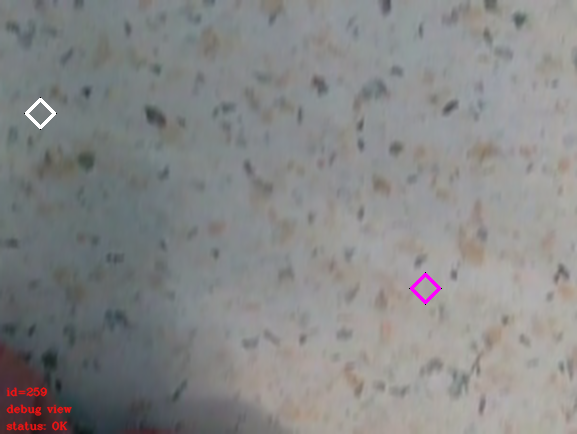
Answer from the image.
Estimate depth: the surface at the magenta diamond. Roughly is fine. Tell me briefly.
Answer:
It's 133 mm away.
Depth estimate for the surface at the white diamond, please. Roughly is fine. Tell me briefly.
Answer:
That's 115 mm.
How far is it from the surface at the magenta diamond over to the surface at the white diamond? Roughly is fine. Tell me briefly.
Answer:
Roughly 72 mm in a straight line.
